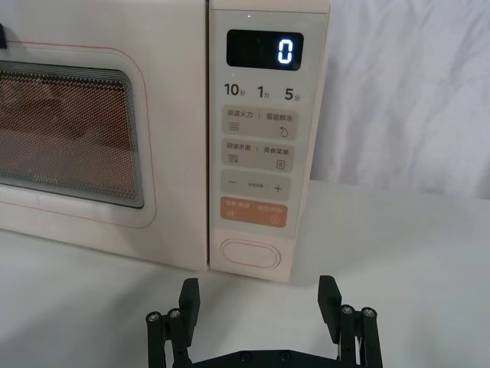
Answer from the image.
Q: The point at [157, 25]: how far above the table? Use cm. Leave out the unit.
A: 23
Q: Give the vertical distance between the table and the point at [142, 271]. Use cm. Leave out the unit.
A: 0
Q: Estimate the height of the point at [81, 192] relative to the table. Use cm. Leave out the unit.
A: 7
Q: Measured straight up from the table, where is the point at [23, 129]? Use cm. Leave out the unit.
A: 13
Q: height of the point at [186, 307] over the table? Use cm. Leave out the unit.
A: 11
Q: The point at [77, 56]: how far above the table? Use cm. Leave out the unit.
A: 20
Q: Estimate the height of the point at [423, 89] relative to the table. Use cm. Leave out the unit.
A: 16
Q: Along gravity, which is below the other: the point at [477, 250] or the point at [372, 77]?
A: point at [477, 250]
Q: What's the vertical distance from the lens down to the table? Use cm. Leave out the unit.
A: 23
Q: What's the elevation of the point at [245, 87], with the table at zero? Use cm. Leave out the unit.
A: 19
